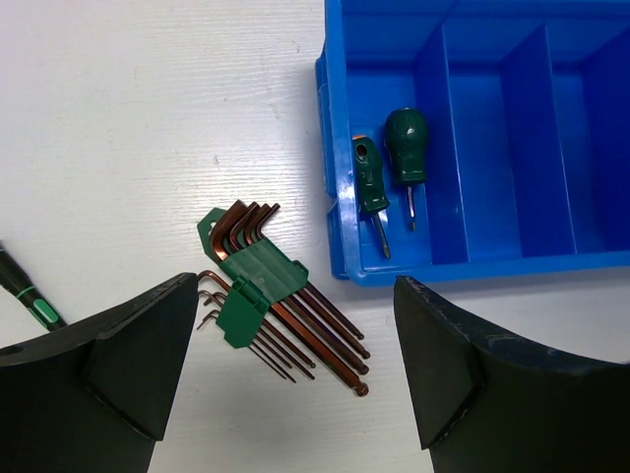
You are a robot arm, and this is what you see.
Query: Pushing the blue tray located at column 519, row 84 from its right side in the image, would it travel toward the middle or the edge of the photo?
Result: The middle.
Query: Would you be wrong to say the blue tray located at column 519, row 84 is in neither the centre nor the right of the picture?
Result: Yes.
